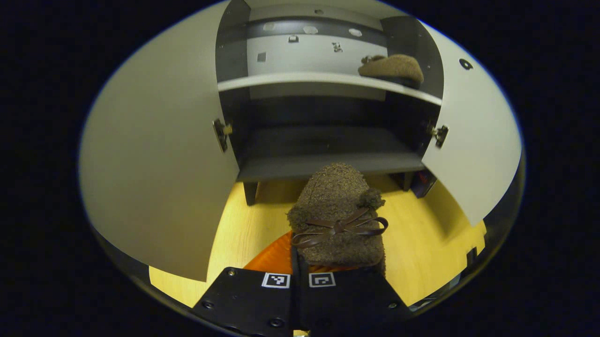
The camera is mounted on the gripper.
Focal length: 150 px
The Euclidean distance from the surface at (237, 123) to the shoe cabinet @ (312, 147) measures 0.167 metres.
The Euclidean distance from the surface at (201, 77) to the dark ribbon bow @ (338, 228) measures 0.242 metres.
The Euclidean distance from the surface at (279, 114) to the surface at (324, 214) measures 0.409 metres.
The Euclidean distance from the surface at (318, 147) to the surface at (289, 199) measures 0.148 metres.
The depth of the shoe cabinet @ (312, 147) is 0.309 metres.
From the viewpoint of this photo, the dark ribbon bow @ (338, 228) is 0.108 metres away.
